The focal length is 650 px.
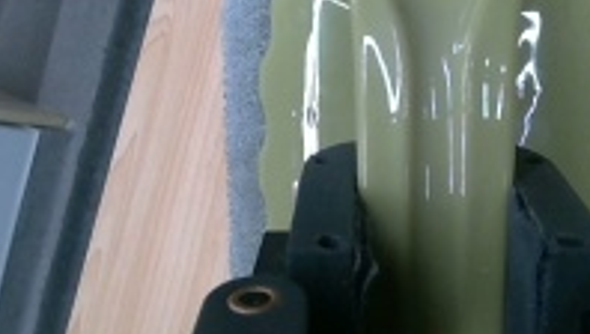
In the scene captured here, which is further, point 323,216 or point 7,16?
point 7,16

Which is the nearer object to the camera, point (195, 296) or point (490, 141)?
point (490, 141)

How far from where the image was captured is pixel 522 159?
3.66 inches

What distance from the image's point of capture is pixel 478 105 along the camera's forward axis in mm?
85

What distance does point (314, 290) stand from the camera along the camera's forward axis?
7.7cm

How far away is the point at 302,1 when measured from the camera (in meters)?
0.104

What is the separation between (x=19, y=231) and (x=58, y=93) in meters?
0.325

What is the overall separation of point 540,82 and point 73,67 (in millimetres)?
1551

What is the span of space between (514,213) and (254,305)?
37mm

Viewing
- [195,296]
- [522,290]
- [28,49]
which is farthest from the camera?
[28,49]

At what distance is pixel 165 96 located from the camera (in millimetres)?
438

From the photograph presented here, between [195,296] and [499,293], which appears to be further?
[195,296]

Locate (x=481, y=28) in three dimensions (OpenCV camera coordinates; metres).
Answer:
(0.025, -0.019, 0.084)

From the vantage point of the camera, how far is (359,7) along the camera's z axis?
8.9 centimetres

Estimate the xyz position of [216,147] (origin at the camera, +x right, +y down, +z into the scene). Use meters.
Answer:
(-0.047, -0.012, 0.407)

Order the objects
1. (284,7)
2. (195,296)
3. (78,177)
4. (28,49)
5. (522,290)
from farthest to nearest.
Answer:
(28,49), (78,177), (195,296), (284,7), (522,290)

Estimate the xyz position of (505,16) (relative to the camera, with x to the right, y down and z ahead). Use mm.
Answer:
(28, -20, 85)

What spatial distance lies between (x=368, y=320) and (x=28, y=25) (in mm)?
1744

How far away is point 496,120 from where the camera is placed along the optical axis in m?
0.085

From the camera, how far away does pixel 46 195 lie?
1.504 meters

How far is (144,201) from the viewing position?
445 mm
